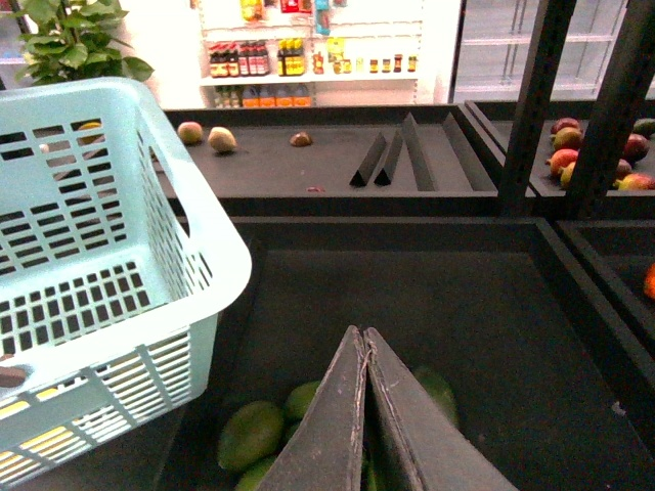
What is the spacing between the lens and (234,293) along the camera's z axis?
22.3 cm

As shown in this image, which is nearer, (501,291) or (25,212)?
(25,212)

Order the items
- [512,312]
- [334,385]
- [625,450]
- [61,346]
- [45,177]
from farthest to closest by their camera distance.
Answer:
[512,312] > [625,450] > [45,177] > [61,346] > [334,385]

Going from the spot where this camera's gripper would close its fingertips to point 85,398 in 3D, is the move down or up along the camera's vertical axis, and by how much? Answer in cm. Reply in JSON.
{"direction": "down", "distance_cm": 6.7}

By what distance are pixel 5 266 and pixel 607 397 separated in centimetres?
74.4

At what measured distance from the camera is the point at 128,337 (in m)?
0.20

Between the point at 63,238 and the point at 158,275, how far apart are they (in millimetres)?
101

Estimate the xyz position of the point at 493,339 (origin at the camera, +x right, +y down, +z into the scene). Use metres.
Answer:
(0.263, 0.141, 0.644)

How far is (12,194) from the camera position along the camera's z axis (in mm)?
375

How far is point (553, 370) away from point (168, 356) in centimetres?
55.2

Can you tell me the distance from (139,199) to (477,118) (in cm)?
114.5

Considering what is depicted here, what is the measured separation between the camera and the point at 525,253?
0.83 metres

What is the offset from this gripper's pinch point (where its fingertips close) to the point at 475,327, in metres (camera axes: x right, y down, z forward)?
(0.234, 0.105, 0.567)

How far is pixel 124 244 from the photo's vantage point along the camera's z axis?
465 mm

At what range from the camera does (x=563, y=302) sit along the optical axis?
697 mm

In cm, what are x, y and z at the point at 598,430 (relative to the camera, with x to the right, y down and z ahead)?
(34.2, 22.7, 51.0)

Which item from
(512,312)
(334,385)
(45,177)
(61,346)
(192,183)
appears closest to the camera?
(334,385)

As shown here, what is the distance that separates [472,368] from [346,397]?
22.85 inches

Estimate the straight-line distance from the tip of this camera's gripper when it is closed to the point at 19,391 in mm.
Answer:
161

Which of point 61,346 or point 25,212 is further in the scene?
point 25,212

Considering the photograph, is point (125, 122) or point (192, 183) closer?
point (192, 183)

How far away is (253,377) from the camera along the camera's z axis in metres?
0.59

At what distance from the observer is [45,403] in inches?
8.87

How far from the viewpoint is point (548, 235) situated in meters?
0.77

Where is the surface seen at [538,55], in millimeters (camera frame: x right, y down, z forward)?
(346, -320, 663)

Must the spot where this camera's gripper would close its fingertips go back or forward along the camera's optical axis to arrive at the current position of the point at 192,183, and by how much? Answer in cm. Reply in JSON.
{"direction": "forward", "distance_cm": 18.3}

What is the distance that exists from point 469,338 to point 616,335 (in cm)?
19.9
